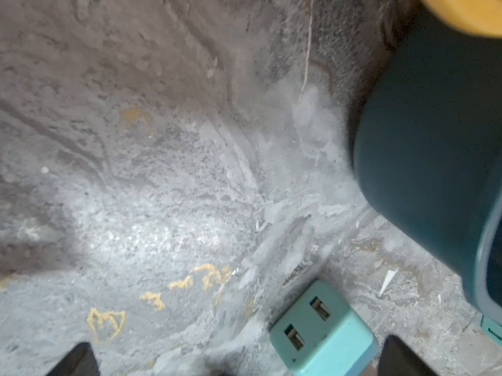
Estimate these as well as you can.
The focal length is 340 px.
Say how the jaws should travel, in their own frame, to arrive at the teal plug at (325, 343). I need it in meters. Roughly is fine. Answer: right 0.04, down 0.05, forward 0.04
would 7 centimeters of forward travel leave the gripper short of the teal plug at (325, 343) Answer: No
